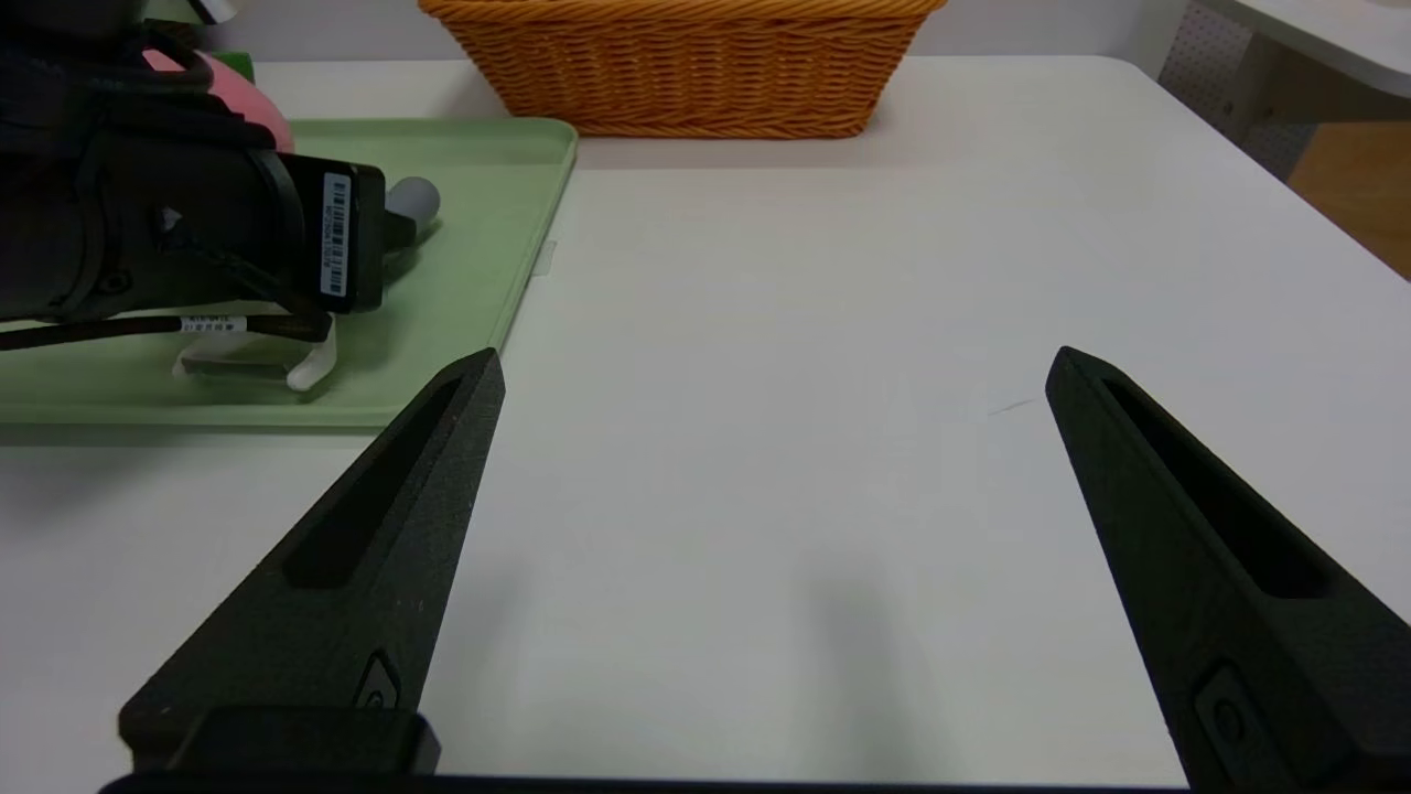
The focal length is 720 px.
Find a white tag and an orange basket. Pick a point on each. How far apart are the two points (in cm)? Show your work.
White tag: at (335, 180), depth ~ 23.8 cm
Orange basket: at (629, 67), depth ~ 41.0 cm
Difference in the image plane ~ 14.2 cm
Depth difference = 41.0 - 23.8 = 17.2 cm
Straight-line distance = sqrt(difference in the image plane**2 + depth difference**2) = sqrt(14.2**2 + 17.2**2) = 22.3 cm
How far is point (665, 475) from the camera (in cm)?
24.5
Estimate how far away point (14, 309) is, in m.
0.184
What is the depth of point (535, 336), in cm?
30.3
